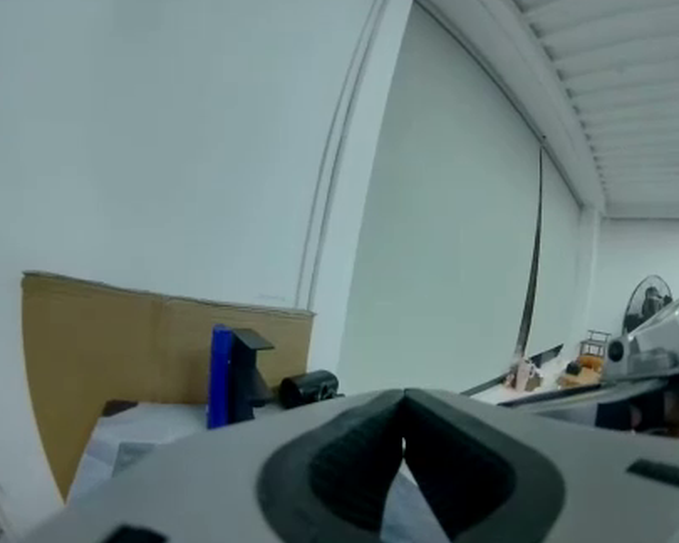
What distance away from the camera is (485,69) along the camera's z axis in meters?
1.146

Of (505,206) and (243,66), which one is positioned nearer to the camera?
(243,66)

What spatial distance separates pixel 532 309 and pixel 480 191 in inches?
48.51

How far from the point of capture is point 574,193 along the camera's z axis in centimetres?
225.9

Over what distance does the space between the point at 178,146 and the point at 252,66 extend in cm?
25.1

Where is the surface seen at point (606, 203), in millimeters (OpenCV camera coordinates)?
(4075, -1098, 2508)

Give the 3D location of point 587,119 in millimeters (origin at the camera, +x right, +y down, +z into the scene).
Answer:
(2232, -1476, 1426)

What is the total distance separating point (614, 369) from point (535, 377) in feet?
6.672

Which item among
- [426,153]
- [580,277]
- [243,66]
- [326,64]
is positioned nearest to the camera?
[243,66]

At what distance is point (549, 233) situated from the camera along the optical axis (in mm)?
1772

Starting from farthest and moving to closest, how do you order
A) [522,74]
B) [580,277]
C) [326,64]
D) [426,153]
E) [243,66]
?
[580,277] → [522,74] → [426,153] → [326,64] → [243,66]

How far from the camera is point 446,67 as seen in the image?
39.07 inches

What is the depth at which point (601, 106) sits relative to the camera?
3.957 ft

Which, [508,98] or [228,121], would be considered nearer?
[228,121]

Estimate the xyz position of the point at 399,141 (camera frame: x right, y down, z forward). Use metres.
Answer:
(0.218, -0.510, 0.900)

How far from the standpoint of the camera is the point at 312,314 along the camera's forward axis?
58.5 centimetres

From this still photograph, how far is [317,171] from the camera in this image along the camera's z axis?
60.0 centimetres

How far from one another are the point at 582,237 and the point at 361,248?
3.552 m

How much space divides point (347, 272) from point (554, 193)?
2438mm

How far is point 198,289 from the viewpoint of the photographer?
50.5 centimetres

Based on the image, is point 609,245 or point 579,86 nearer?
point 579,86

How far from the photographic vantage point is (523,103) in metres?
1.355

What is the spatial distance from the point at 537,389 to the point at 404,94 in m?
2.242
